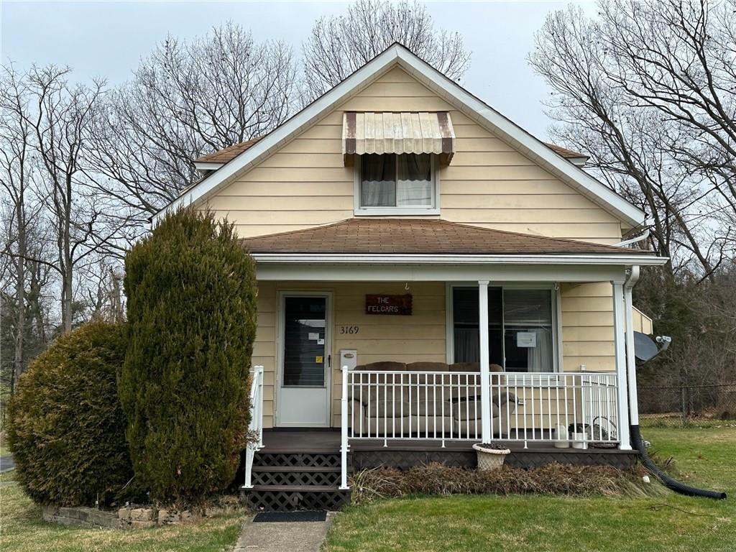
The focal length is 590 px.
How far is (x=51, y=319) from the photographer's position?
26.9 m

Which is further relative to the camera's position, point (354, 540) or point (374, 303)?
point (374, 303)

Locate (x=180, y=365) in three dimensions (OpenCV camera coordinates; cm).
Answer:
(-193, 92, 609)

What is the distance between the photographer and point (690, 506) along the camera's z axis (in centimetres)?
638

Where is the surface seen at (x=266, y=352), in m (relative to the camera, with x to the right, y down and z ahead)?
(-1.55, 1.17, 8.99)

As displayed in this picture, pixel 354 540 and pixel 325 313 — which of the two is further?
pixel 325 313

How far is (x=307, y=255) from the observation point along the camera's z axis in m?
7.44

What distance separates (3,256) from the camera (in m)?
24.2

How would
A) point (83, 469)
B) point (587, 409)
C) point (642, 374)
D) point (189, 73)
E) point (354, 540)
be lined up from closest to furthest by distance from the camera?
point (354, 540)
point (83, 469)
point (587, 409)
point (642, 374)
point (189, 73)

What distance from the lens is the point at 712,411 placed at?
17562 mm

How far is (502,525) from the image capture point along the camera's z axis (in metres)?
5.61

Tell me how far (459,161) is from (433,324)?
2.69 meters

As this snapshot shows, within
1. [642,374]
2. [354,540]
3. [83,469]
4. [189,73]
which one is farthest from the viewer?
[189,73]

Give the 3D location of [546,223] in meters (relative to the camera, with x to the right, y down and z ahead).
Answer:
(2.85, -0.84, 9.40)

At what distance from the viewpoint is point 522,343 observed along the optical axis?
357 inches

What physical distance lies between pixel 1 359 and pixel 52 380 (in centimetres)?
2396

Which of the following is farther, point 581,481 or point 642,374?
point 642,374

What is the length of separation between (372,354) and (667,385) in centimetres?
1449

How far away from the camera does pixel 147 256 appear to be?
251 inches

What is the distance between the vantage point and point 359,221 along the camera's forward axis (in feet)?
30.8

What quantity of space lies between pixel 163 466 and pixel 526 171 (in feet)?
22.5

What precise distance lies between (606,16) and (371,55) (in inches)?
360

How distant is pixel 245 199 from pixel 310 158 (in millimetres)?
1251
